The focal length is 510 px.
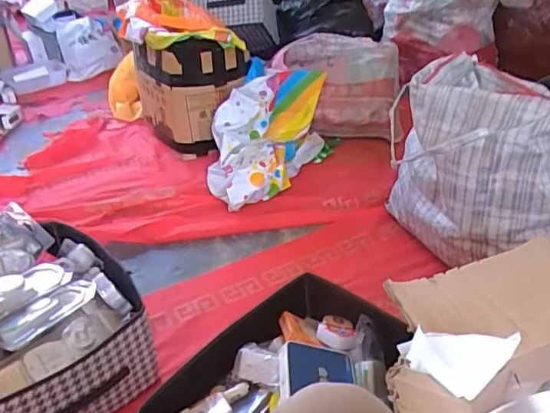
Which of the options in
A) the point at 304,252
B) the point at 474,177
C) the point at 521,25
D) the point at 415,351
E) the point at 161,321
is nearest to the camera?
the point at 415,351

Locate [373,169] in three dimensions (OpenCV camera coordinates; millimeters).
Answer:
(313, -118, 1634)

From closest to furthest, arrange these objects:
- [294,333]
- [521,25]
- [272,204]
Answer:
[294,333] < [272,204] < [521,25]

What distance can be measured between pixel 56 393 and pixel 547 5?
2104 mm

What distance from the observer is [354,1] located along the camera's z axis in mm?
2265

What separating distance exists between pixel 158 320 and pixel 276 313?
36.1cm

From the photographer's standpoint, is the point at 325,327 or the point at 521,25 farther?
the point at 521,25

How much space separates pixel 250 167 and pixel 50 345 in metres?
0.762

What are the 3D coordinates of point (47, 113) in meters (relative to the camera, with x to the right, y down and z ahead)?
(-1.055, -0.428, 2.377)

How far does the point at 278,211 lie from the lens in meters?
1.488

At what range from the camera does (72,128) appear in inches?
82.80

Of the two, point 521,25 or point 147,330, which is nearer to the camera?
point 147,330

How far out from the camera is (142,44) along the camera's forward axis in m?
1.843

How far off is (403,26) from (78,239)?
145.9cm

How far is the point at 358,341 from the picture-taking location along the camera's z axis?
878 mm

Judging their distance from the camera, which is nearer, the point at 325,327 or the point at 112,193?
the point at 325,327

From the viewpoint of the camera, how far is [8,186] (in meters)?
1.690

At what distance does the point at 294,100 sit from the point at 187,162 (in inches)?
17.06

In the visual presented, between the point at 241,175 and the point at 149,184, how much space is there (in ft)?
1.211

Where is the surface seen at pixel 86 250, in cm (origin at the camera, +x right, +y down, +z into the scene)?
(-41.1, 9.6, 111.9)

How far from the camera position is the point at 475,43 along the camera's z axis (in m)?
1.926

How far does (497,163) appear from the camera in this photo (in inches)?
38.06

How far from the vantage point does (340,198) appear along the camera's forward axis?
5.001 feet
